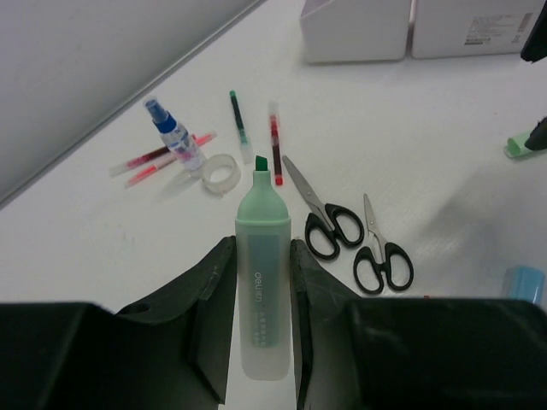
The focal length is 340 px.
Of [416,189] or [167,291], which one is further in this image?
[416,189]

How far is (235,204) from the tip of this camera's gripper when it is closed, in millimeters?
277

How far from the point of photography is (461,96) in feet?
1.37

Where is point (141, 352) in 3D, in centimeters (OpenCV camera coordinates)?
(-2.0, 2.1, 4.9)

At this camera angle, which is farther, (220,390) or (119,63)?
(119,63)

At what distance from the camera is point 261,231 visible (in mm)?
131

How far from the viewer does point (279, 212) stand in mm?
132

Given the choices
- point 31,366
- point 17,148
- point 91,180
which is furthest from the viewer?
point 17,148

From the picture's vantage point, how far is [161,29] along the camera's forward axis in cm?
59.5

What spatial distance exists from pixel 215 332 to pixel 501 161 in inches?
15.37

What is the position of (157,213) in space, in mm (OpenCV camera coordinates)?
(-158, 7, 445)

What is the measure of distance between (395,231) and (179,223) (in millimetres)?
262

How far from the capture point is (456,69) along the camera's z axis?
1.442 feet

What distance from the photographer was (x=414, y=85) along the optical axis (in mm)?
443

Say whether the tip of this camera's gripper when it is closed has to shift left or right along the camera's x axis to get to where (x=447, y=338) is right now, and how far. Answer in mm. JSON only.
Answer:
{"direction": "right", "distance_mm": 22}

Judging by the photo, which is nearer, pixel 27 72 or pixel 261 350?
pixel 261 350

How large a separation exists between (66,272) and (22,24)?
0.36 meters

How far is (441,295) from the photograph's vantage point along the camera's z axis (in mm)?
316

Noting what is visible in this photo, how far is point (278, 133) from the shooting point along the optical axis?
459 mm

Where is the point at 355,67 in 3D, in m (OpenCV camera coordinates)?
(0.116, -0.208, 0.485)

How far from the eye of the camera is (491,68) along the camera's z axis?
16.81 inches

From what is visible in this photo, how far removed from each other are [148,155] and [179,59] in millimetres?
235

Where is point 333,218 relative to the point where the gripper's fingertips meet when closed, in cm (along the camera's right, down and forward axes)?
(7.0, -0.6, 22.4)

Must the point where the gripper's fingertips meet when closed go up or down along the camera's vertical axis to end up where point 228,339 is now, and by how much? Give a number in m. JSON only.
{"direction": "down", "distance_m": 0.030}

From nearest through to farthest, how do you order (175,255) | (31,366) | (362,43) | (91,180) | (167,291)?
(31,366) < (167,291) < (175,255) < (362,43) < (91,180)

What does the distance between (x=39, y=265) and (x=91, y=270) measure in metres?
0.09

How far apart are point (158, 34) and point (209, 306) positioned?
64.4 cm
